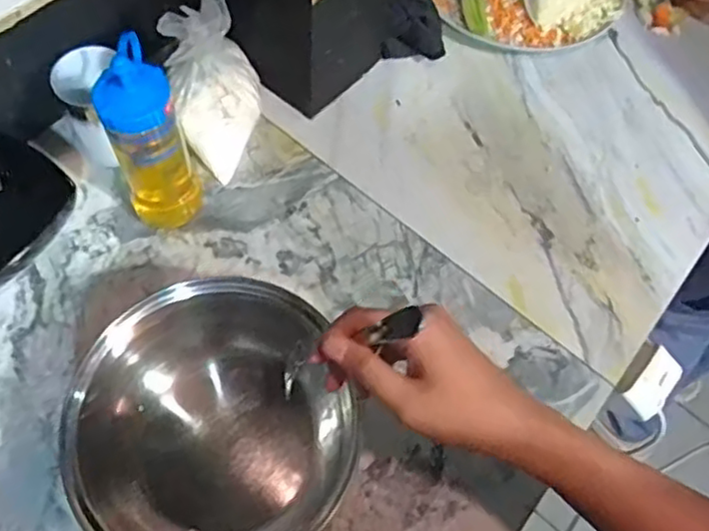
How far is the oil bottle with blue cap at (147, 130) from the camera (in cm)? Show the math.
Edges: (120, 35), (192, 220)
Physical size ~ 17.1 cm
Apparent size = sqrt((192 - 120)**2 + (220 - 35)**2) = 199 px
Focal length ~ 660 px
Depth = focal length * physical size / apparent size = 660 * 17.1 / 199 = 56.7 cm
